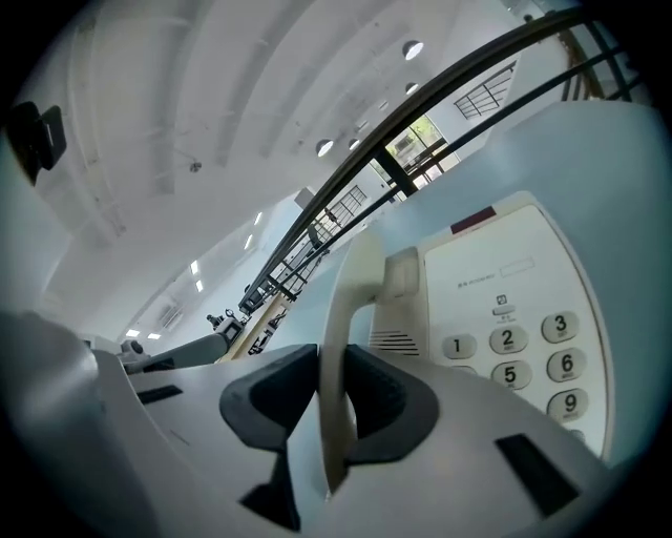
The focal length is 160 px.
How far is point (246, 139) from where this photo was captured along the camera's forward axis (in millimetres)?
3048

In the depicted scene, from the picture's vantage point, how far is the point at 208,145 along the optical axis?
2.305 m

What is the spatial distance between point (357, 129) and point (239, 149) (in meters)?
4.324

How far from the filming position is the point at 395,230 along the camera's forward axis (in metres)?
0.434

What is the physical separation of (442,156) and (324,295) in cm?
70.0

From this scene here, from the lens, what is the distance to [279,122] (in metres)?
3.330

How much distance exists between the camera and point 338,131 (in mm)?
4919

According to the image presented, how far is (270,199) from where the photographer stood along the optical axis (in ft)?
14.072

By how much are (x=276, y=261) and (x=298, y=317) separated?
0.911 meters

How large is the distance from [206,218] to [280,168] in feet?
9.531

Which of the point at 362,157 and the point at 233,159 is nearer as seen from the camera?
the point at 362,157

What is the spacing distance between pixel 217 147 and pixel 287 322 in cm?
425.2

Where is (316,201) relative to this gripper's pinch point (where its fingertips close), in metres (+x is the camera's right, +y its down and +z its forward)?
(-0.089, -0.396, 0.702)

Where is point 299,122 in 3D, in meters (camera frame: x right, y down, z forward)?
(-1.045, -4.301, 3.740)

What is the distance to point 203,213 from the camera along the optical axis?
9.264ft

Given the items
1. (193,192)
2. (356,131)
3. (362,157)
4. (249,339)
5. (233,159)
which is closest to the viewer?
(362,157)

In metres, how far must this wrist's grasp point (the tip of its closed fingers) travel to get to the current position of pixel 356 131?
7.176

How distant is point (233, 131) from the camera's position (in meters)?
2.569

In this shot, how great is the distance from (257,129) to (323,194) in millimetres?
4295

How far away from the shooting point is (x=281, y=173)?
4.613 m

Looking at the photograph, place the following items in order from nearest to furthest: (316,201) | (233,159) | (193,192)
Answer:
(316,201), (193,192), (233,159)

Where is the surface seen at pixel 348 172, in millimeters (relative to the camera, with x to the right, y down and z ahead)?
(61, -421, 658)

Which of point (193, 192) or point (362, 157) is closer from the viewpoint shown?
point (362, 157)

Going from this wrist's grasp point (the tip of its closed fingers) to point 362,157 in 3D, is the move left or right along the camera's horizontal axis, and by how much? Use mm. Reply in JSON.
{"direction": "right", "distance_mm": 126}

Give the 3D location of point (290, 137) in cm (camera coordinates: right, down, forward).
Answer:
(-139.5, -405.0, 409.4)

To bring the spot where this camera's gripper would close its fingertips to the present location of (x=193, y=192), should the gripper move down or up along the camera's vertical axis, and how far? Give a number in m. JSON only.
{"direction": "up", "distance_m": 1.661}
